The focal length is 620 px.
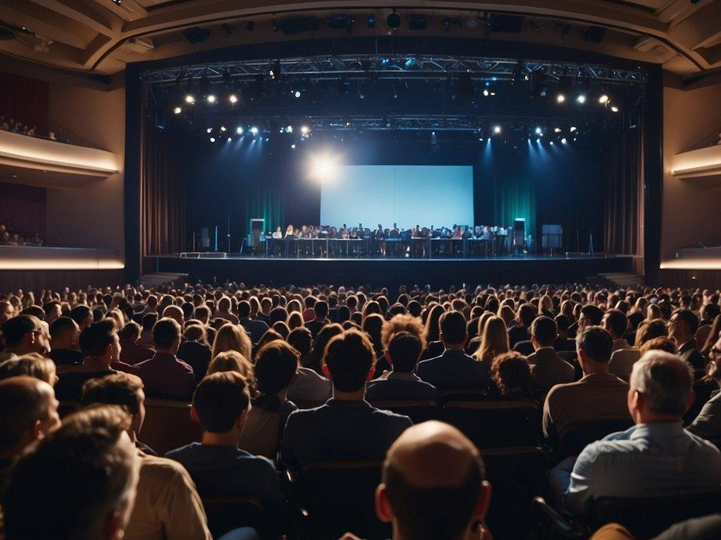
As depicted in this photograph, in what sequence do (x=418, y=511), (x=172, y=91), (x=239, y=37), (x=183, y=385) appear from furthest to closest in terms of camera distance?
1. (x=172, y=91)
2. (x=239, y=37)
3. (x=183, y=385)
4. (x=418, y=511)

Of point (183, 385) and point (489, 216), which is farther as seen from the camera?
point (489, 216)

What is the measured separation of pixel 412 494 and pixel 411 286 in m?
15.5

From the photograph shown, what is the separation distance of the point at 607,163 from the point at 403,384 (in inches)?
799

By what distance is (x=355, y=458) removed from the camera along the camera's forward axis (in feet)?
8.99

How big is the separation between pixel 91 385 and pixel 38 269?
17.1m

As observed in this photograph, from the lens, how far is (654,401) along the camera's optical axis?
7.72 feet

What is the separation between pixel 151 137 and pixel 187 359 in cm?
1662

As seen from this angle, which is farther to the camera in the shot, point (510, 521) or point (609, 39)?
point (609, 39)

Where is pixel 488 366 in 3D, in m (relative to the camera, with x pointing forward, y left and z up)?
(4.70, -0.98, -0.74)

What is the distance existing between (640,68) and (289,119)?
10.6 m

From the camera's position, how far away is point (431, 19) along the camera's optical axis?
1498 centimetres

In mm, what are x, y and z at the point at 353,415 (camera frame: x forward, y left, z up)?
(2790, 30, -659)

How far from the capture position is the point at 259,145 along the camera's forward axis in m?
23.5

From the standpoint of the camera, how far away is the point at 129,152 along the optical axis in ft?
61.1

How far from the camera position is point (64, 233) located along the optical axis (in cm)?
2041

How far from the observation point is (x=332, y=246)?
20808mm

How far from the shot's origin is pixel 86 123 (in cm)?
1971

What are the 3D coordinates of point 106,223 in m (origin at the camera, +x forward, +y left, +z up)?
(19.78, 7.96, 1.45)

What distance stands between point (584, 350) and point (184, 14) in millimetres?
13855

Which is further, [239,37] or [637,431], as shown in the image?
[239,37]

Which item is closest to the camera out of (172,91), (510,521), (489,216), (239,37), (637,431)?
(637,431)

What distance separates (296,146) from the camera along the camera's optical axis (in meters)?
23.3
